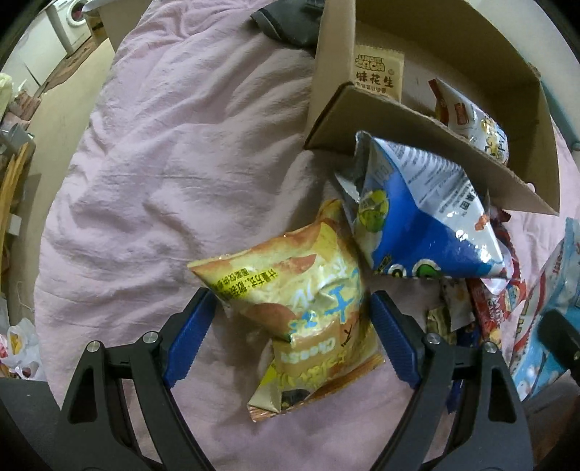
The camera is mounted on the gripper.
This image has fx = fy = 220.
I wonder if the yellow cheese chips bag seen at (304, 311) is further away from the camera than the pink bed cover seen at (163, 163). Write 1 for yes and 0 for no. 0
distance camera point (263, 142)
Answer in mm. about 144 mm
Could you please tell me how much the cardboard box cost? Sorry, the photo can't show its price.
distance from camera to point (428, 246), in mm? about 88 mm
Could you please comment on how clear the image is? The image is fairly clear and well lit, with the colours and main shapes easy to see.
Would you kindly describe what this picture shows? Black gripper fingers are reaching towards a crinkled yellow packet on a pale pink cloth, with a blue and white packet, other colourful wrappers and an open cardboard box nearby.
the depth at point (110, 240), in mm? about 112 mm
